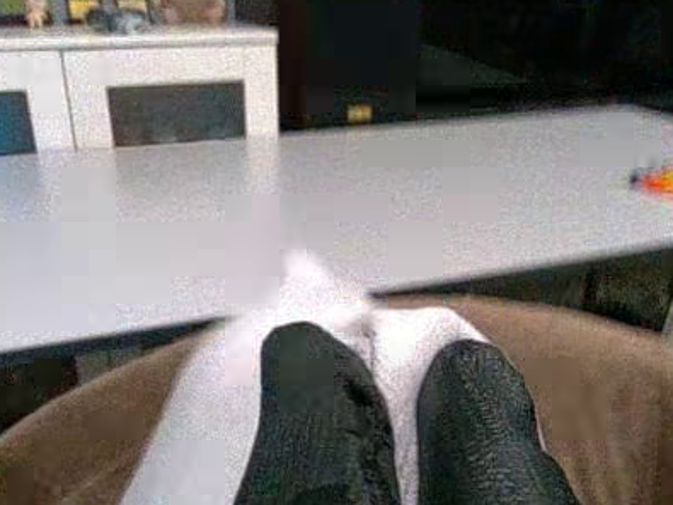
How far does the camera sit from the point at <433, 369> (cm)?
9 cm
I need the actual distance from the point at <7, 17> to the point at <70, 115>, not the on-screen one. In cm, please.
31 cm
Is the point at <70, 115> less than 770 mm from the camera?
no
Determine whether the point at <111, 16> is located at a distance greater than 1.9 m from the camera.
no
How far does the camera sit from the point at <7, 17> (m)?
1.27 m
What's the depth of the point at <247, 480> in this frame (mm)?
67 mm
